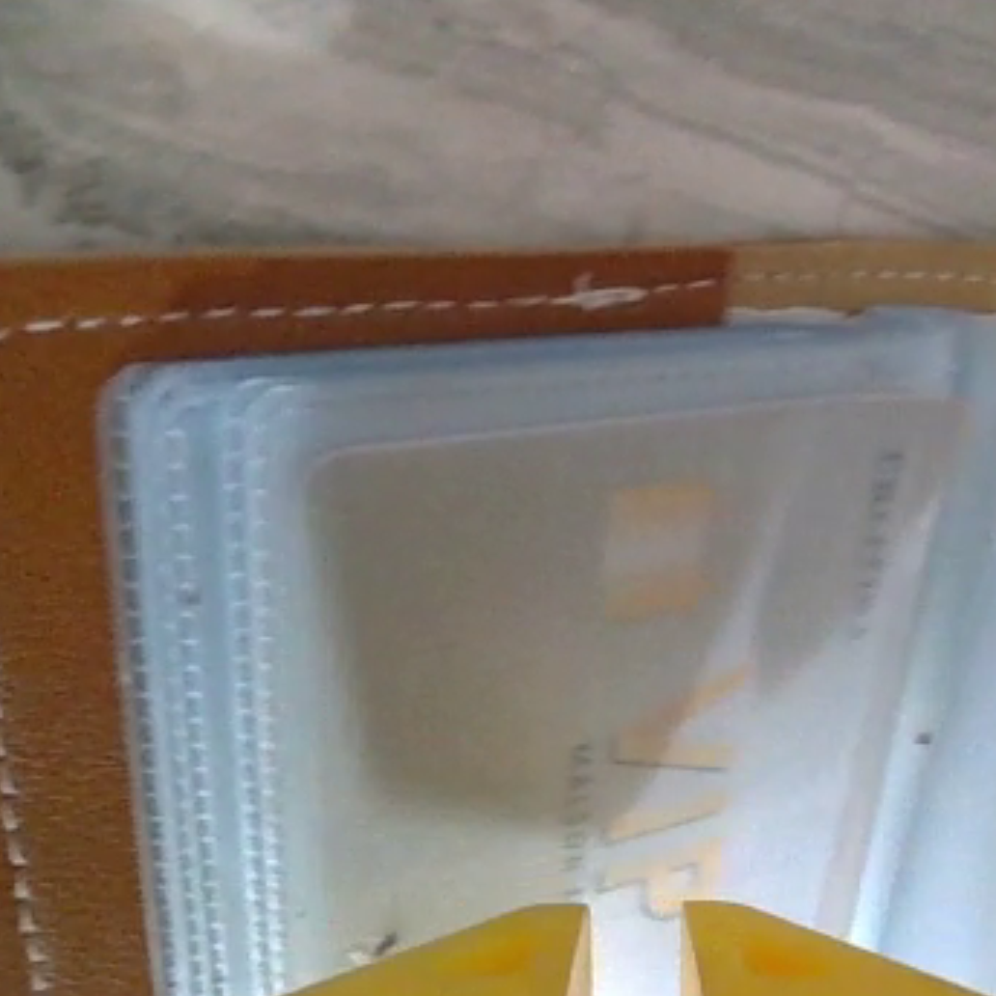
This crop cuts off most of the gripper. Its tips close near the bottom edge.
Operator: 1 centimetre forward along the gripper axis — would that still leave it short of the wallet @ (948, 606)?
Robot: yes
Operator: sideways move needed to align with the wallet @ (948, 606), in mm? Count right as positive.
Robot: 30
